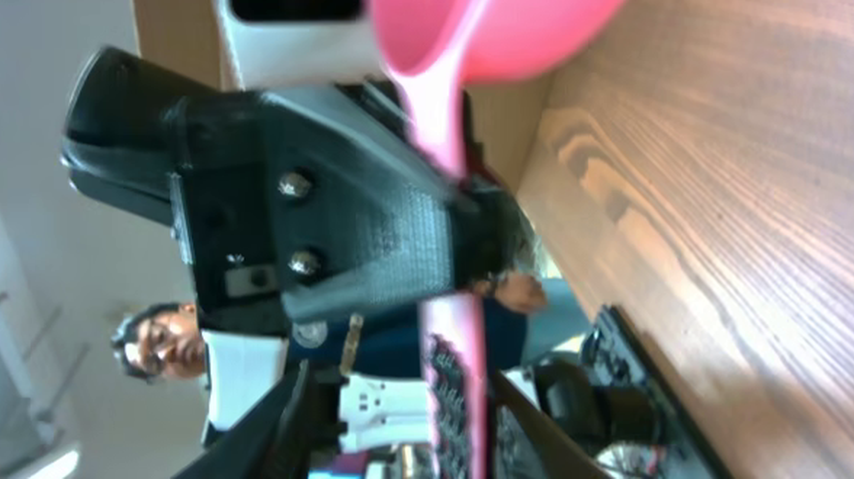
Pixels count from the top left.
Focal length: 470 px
- Distance, please: fingertips to the pink scoop. Answer in a sentence.
- The distance from the fingertips to the pink scoop is 71mm.
